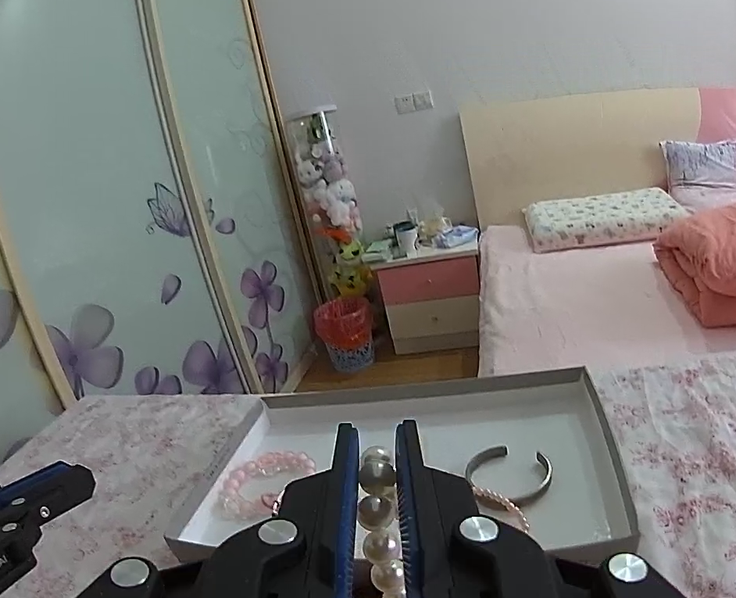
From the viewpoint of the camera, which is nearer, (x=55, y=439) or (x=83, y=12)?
(x=55, y=439)

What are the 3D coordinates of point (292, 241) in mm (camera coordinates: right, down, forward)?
(-372, -286, 2355)

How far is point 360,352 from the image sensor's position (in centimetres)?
214.5

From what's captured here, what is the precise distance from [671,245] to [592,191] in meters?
0.817

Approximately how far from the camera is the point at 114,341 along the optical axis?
3.982 feet

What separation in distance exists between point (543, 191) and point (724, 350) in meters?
1.326

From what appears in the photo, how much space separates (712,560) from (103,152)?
154.2 centimetres

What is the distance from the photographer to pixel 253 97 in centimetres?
210.6

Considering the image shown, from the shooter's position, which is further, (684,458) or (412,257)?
(412,257)

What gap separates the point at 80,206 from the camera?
1.133 m

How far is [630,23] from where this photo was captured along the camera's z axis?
1.741 m

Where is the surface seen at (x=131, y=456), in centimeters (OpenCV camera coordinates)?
(-27.3, 17.8, 48.7)

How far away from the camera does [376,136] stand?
2239 mm

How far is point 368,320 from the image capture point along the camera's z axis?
215.6 centimetres

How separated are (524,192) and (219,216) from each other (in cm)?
132.7

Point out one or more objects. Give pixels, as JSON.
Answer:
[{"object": "white pearl string", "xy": [382, 550]}]

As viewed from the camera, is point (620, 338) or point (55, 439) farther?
point (620, 338)

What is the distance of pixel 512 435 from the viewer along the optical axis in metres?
0.389
